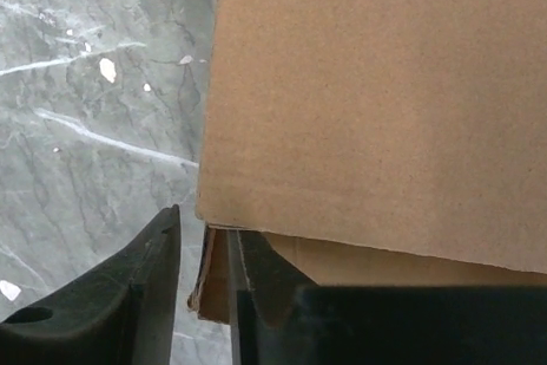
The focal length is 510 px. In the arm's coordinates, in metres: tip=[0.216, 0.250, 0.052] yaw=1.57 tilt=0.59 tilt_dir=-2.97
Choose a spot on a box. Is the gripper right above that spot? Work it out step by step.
Box: pixel (462, 89)
Where the gripper would land: (222, 174)
Gap right in the image ≈ 0.060 m
Gap up in the image ≈ 0.043 m
Image right, in the arm's axes = (cos(yaw), sin(yaw)) = (cos(1.57), sin(1.57)) = (0.001, 1.000)
Image up, in the arm's axes = (-sin(yaw), cos(yaw)) = (-1.000, 0.001)
Move = gap right · image right + gap up · image up = 0.060 · (0.001, 1.000) + 0.043 · (-1.000, 0.001) = (-0.043, 0.060) m
Goal = tip + move = (0.216, 0.250) + (-0.043, 0.060) = (0.173, 0.310) m
Length of the move = √((-0.043)² + 0.060²) = 0.074 m
Lined up (within 0.02 m)? 0.074 ≥ 0.02, so no
